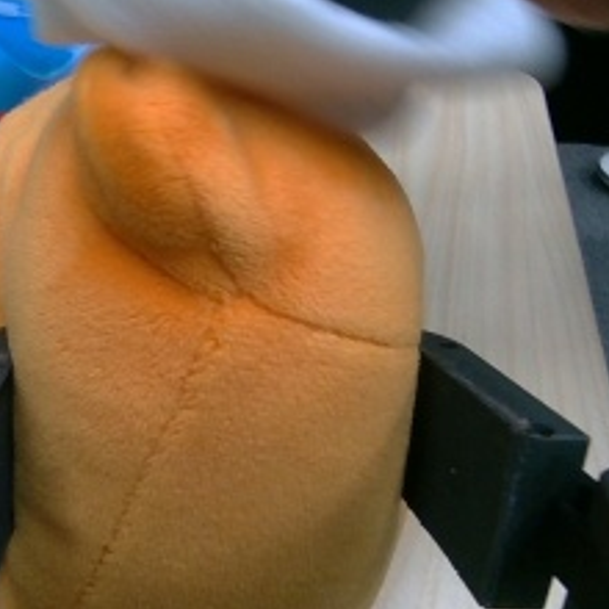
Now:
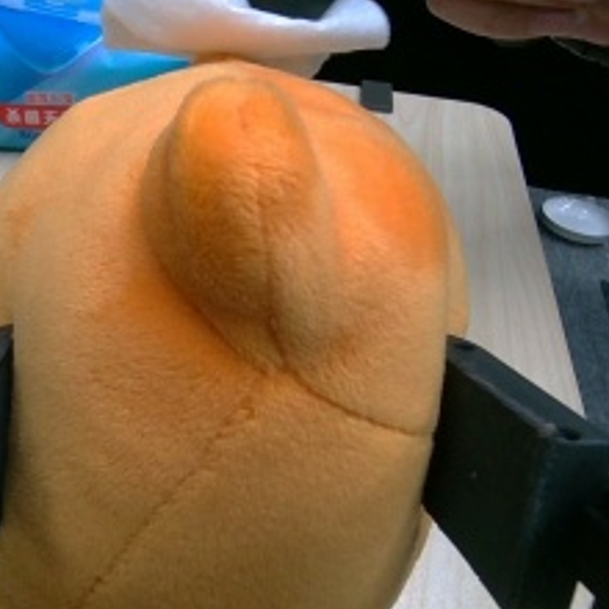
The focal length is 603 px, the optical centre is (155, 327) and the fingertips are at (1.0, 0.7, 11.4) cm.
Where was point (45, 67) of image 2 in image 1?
[42, 73]
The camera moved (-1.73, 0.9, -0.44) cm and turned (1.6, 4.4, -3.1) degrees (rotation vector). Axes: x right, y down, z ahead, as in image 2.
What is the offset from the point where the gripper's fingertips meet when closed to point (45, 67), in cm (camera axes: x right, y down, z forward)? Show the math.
Match in image 1: (42, 73)
Lens distortion: small
Without the rotation = (42, 73) rotated by (-1.6, -4.4, 3.1) degrees = (9, 82)
Parallax in x = 9 - 45 = -36 px
Pixels from centre = 9 - 155 = -146 px
Depth = (focal length * move right - pixels from centre * move ahead) / parallax = (603 * (-1.73) - (-146) * (-0.44)) / (-36) = (-1043.19 - 64.24) / (-36) = -1107.43 / (-36) = 30.8 cm
Right of the camera = (x - centre x) * depth / focal length = (45 - 155) * 30.8 / 603 = -5.6 cm
Down from the camera = (y - centre y) * depth / focal length = (67 - 327) * 30.8 / 603 = -13.3 cm
Offset = (right, down, depth) - fingertips = (-5.6, -13.3, 30.8) - (1.0, 0.7, 11.4) = (-6.6, -14.0, 19.4) cm
If I closed now, would that point be between the fingertips? no
